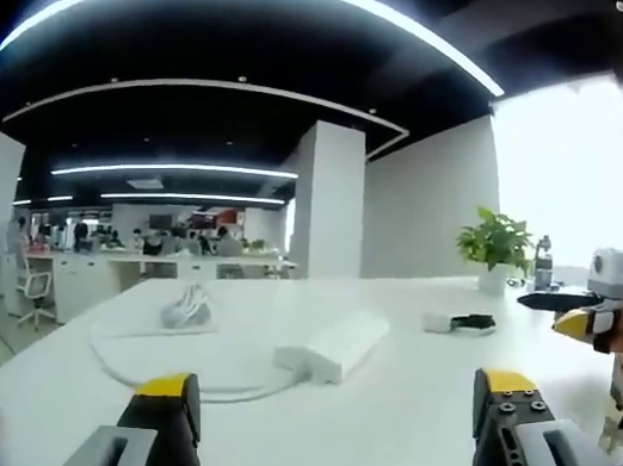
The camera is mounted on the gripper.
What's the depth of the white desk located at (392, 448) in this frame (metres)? Somewhere near 0.13 m.
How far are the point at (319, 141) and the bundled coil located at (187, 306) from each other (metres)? It comes to 3.00 m.
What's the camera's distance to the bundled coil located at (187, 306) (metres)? The depth is 0.40 m.
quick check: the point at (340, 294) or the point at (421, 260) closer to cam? The closer one is the point at (340, 294).
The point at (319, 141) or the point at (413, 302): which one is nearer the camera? Going with the point at (413, 302).
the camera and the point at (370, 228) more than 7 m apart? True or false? False
